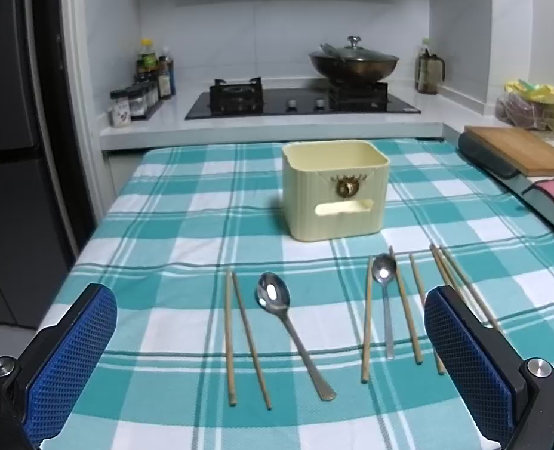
[INFO] camera-to-spot at (447,335) distance (metres): 0.093
[INFO] true distance the spot at (384,354) to the spot at (447,335) (metres): 0.326
[INFO] nearer the camera, the spot at (452,74) or the spot at (310,395): spot at (310,395)
[INFO] distance the spot at (21,295) to the spot at (452,74) (metres): 1.913
[INFO] the spot at (384,354) camera range (metres): 0.389
[INFO] Euclidean distance the spot at (150,147) to the spot at (310,395) (metres): 0.857
[INFO] lens-to-spot at (21,295) distance (metres): 1.173
[INFO] depth to the spot at (150,147) (metres): 0.998
